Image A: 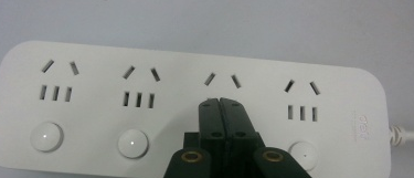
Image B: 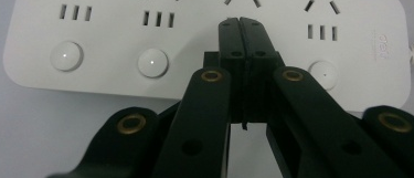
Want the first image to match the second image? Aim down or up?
Down.
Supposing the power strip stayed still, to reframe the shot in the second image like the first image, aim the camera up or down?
Up.
